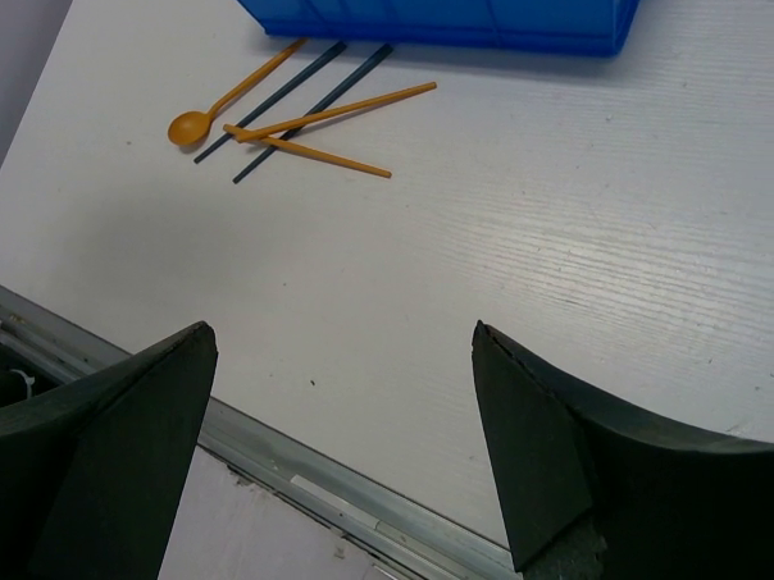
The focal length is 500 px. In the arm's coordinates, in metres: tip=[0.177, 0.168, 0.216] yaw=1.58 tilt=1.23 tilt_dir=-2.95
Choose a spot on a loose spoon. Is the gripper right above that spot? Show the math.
Loose spoon: at (230, 94)
Going straight down, the gripper lands at: (497, 390)
Offset right in the picture ≈ -0.241 m
Offset up in the picture ≈ 0.295 m
Picture right, in the arm's axes = (cos(yaw), sin(yaw)) = (cos(1.58), sin(1.58)) = (-0.009, 1.000)
Picture up, in the arm's axes = (-sin(yaw), cos(yaw)) = (-1.000, -0.009)
Move = offset right × picture right + offset up × picture up = -0.241 × (-0.009, 1.000) + 0.295 × (-1.000, -0.009) = (-0.293, -0.244) m
New position = tip + move = (0.177, 0.168) + (-0.293, -0.244) = (-0.116, -0.076) m
Distance to move = √((-0.293)² + (-0.244)²) = 0.381 m
Lined up (within 0.02 m)? 0.381 ≥ 0.02, so no
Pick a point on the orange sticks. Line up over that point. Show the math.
Orange sticks: at (340, 109)
Going straight down, the gripper lands at: (497, 390)
Offset right in the picture ≈ -0.113 m
Offset up in the picture ≈ 0.237 m
Picture right, in the arm's axes = (cos(yaw), sin(yaw)) = (cos(1.58), sin(1.58)) = (-0.009, 1.000)
Picture up, in the arm's axes = (-sin(yaw), cos(yaw)) = (-1.000, -0.009)
Move = offset right × picture right + offset up × picture up = -0.113 × (-0.009, 1.000) + 0.237 × (-1.000, -0.009) = (-0.236, -0.115) m
New position = tip + move = (0.177, 0.168) + (-0.236, -0.115) = (-0.059, 0.053) m
Distance to move = √((-0.236)² + (-0.115)²) = 0.263 m
Lined up before moving (within 0.02 m)? 0.263 ≥ 0.02, so no
